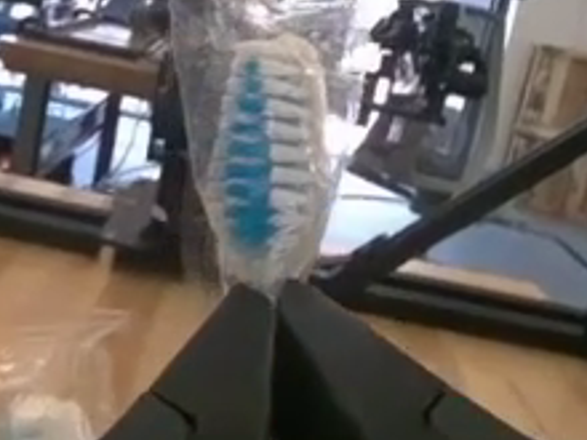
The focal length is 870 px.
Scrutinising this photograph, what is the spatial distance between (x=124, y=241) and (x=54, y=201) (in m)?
0.106

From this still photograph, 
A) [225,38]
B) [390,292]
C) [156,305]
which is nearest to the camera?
[225,38]

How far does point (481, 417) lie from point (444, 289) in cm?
69.7

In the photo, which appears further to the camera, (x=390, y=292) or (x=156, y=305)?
(x=390, y=292)

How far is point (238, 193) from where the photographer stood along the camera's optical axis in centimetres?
10.9

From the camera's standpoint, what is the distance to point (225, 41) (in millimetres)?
115

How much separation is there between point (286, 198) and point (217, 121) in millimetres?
14

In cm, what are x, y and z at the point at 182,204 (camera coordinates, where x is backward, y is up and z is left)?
(-69.5, 1.3, 9.1)

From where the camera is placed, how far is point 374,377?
8.0 centimetres

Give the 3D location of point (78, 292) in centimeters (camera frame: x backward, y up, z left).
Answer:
(-62.4, -5.2, 15.8)

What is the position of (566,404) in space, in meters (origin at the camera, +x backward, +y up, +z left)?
(-0.643, -0.128, -0.190)

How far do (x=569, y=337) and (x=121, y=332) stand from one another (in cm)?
37.5

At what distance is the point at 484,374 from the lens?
0.654m

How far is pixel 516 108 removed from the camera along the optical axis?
16.256 feet

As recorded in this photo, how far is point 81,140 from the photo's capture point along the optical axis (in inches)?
112.64

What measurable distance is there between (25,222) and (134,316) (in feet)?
0.509

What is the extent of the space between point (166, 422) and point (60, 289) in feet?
1.891

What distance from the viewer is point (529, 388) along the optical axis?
65.3 cm

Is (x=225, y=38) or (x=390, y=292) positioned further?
(x=390, y=292)

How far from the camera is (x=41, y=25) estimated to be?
7.053ft

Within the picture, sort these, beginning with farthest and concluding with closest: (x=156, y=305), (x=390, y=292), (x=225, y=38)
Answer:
(x=390, y=292), (x=156, y=305), (x=225, y=38)

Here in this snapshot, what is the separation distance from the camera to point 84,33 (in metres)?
2.216
